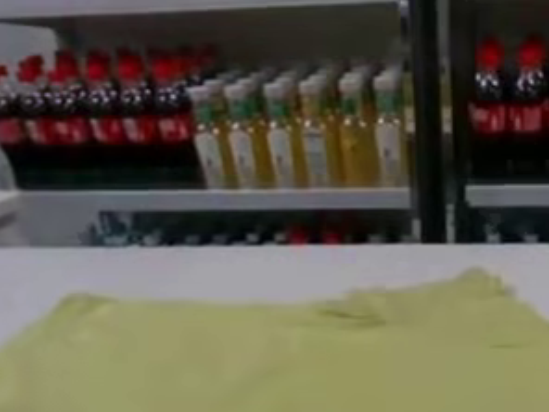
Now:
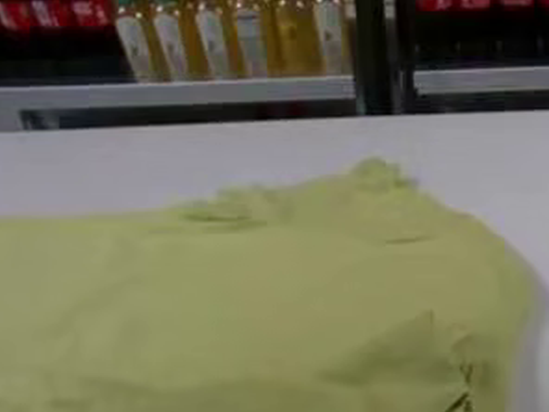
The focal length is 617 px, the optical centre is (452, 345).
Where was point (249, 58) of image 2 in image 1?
[313, 170]
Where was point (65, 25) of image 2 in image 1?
[150, 139]
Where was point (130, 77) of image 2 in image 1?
[203, 184]
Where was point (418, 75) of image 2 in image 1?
[470, 189]
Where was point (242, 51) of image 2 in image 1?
[306, 164]
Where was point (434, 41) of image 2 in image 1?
[487, 160]
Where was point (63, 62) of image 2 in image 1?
[144, 170]
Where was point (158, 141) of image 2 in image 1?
[233, 264]
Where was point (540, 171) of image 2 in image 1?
out of view
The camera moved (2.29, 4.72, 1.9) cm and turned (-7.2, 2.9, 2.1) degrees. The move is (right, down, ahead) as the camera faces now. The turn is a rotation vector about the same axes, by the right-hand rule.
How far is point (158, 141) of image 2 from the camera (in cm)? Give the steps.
Match in image 1: (233, 264)
Lens distortion: small
Corrected for the turn = (233, 264) rotated by (7.2, -2.9, -2.1) degrees = (187, 190)
Parallax in y = 190 - 141 = 49 px
Pixels from centre = 190 - 345 = -155 px
Depth = (focal length · move down - pixels from centre · move ahead) / parallax = (617 · 4.72 - (-155) · 1.9) / 49 = (2912.24 - (-294.5)) / 49 = 3206.74 / 49 = 65.4 cm
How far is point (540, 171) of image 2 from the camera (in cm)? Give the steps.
Match in image 1: out of view, so can't triangulate
Estimated depth ≈ 53.7 cm
